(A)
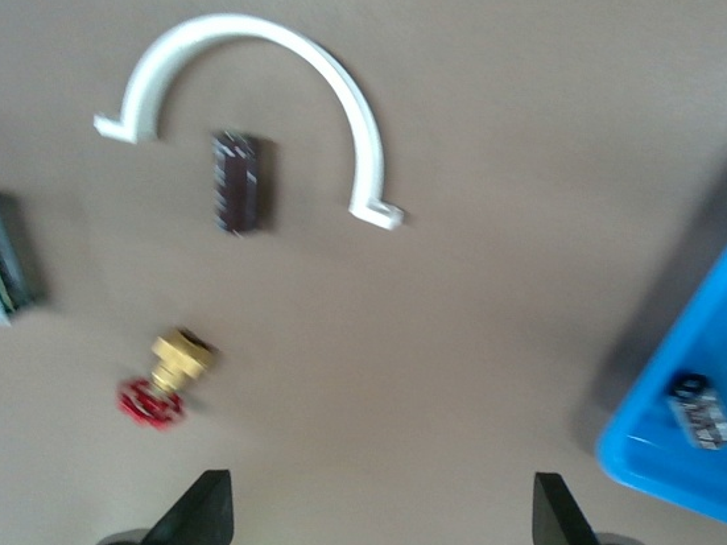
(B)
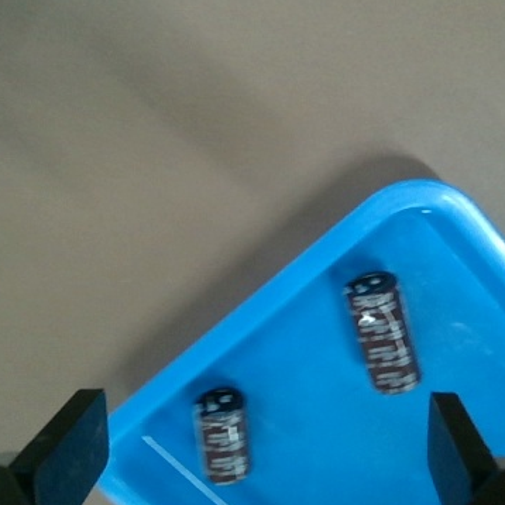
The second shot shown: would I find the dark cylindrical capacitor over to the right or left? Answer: Right
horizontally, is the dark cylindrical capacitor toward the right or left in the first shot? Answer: Left
